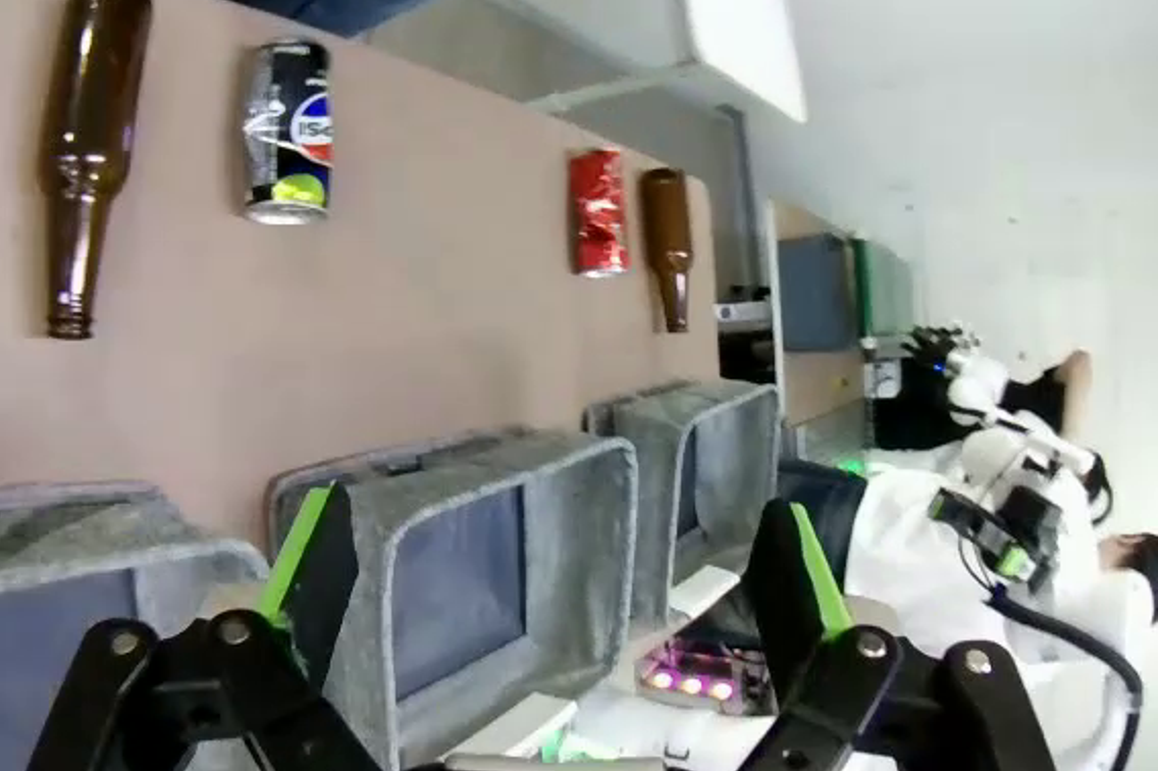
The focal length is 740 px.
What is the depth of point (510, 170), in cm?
67.1
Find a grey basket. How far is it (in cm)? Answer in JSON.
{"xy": [679, 413], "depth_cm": 71.4}
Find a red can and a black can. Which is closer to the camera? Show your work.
Red can: at (596, 213), depth ≈ 71.8 cm
Black can: at (284, 135), depth ≈ 43.3 cm
Comparison: 43.3 < 71.8
Answer: black can
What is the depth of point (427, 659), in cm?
54.0
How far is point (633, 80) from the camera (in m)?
1.51
